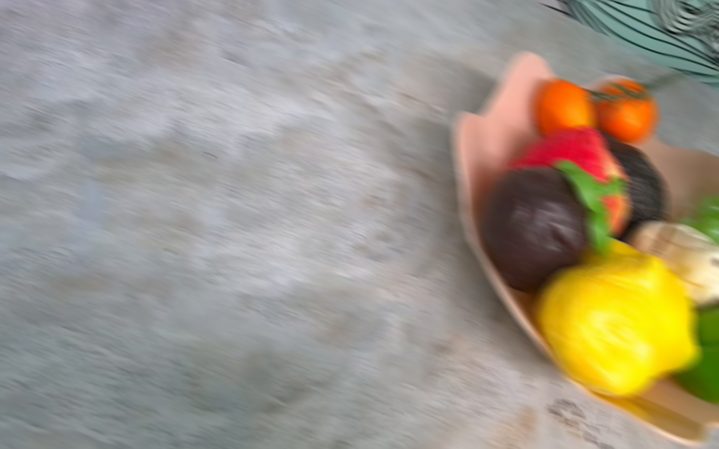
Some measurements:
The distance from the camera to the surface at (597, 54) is 481mm.
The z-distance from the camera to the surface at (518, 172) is 219mm.
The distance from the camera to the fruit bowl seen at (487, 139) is 285mm.
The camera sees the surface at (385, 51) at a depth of 374mm.
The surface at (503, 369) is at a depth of 256mm.
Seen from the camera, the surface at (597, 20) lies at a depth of 530mm.
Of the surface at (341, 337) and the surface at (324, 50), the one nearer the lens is the surface at (341, 337).
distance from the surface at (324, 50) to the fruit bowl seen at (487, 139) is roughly 139mm
